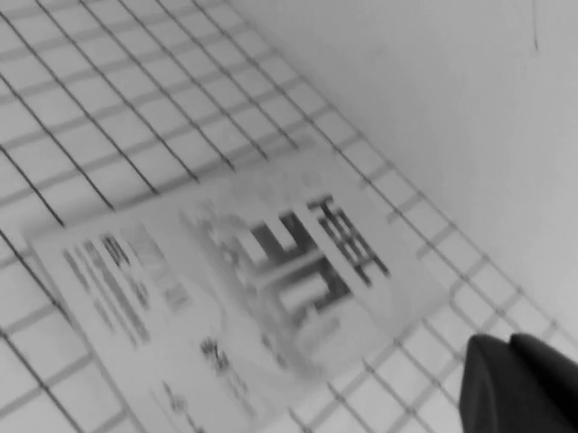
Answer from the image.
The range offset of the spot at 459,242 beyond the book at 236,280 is 11.6 cm.
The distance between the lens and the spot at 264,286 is 44.8 cm.
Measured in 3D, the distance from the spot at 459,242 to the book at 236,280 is 24.7 cm.
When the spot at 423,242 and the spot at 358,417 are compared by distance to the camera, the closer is the spot at 358,417.
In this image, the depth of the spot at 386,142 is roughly 57.8 cm.
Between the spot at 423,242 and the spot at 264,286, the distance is 18.3 cm.
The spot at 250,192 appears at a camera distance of 49.4 cm.
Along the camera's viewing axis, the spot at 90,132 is 47.7 cm out.
